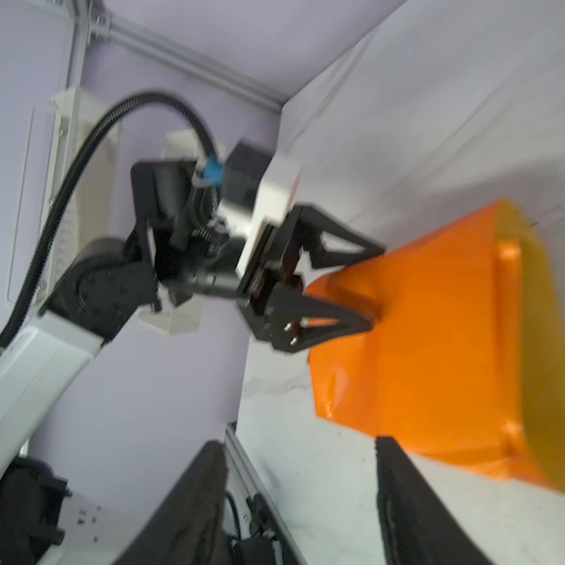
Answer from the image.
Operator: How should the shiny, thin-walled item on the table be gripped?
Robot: Gently, without crushing it.
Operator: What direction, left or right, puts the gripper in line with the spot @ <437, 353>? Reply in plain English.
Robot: That's right.
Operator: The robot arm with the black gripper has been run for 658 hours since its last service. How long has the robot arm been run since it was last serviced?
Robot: 658 hours
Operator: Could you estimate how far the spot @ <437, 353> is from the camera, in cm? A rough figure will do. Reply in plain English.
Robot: About 20 cm.
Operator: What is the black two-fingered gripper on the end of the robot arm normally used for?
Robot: It is used for grasping and moving objects.
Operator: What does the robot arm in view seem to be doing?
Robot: It seems to be gripping or manipulating an orange item on a white surface.
